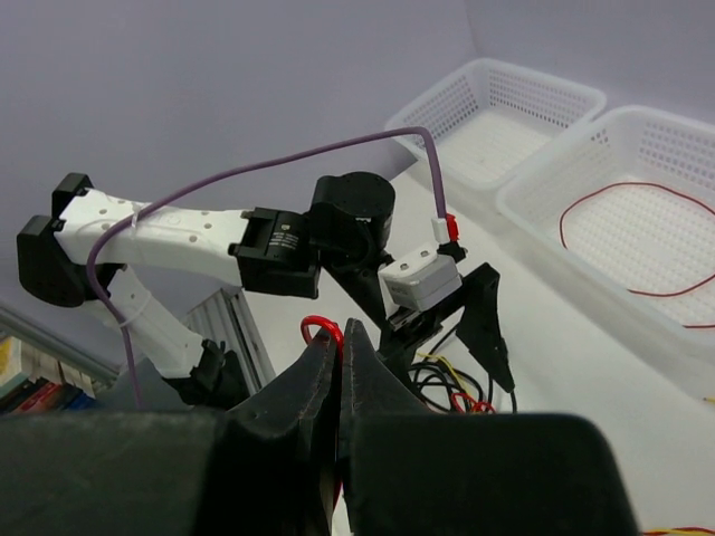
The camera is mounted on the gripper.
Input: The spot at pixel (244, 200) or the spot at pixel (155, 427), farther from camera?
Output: The spot at pixel (244, 200), it's more distant.
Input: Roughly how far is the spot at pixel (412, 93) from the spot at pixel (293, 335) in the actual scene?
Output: It comes to 54.7 cm.
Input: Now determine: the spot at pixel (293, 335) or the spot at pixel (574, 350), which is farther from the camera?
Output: I'd go with the spot at pixel (293, 335).
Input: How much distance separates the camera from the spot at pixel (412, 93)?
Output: It's roughly 90.8 cm from the lens.
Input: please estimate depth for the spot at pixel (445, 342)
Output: Estimated at 65.2 cm.
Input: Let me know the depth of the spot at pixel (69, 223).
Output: I'd say 41.3 cm.
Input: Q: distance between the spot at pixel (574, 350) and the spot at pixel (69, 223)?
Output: Around 58.9 cm, point to point.
